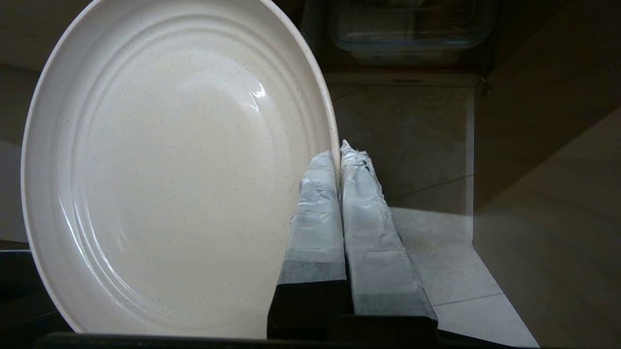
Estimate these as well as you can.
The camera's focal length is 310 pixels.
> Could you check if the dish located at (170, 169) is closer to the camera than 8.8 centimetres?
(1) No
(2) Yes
1
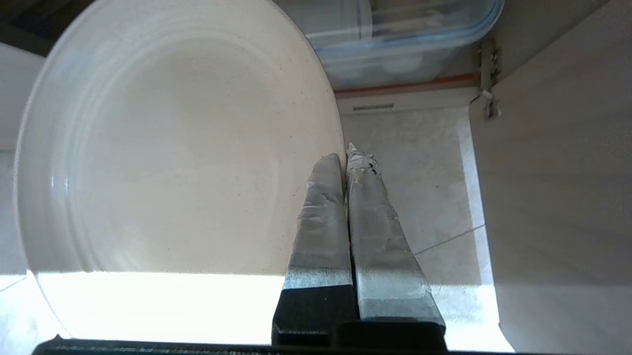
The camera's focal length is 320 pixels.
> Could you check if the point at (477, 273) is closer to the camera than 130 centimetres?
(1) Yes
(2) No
1
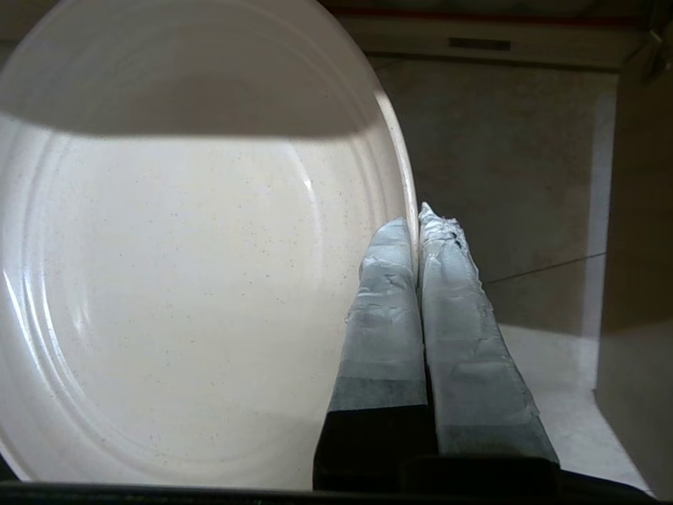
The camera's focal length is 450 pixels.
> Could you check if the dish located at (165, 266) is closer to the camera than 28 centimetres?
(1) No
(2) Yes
2
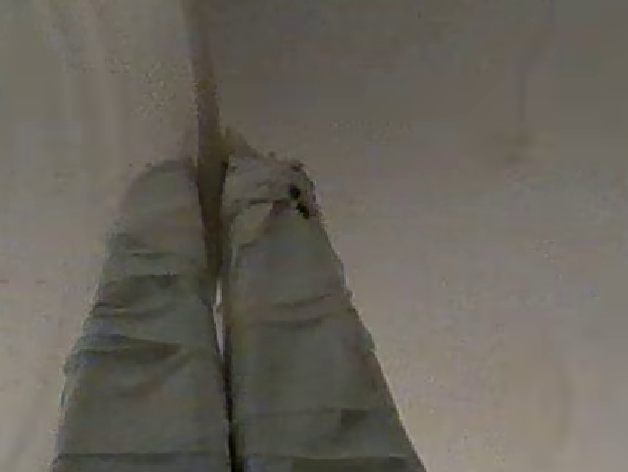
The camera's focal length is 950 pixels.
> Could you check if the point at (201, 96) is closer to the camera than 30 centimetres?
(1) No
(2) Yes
2
